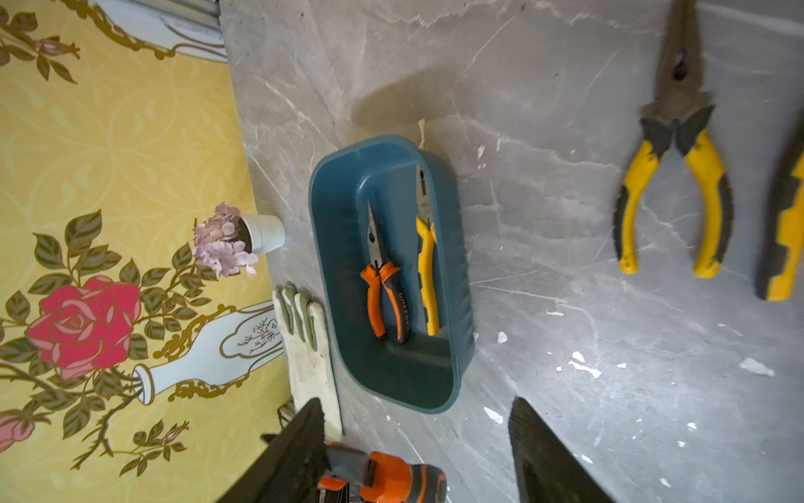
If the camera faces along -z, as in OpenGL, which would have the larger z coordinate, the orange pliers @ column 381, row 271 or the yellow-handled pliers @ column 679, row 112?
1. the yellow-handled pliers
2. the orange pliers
1.
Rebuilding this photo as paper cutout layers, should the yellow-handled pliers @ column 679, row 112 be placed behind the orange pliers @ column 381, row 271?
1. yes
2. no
2.
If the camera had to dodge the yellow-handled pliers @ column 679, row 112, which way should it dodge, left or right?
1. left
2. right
1.
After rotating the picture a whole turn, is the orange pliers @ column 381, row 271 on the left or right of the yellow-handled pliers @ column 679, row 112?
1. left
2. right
1.
